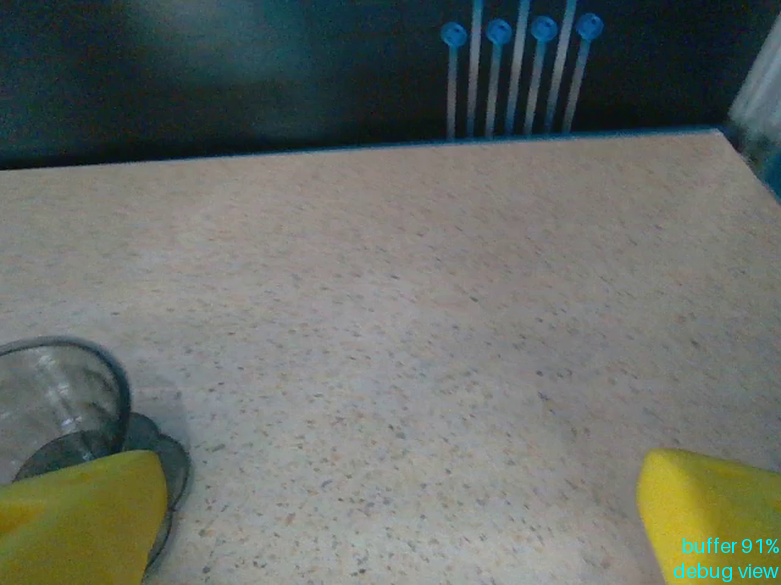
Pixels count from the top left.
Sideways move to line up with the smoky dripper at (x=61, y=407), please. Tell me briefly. Approximately 162 mm left.
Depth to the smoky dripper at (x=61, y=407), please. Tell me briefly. Maybe 228 mm.
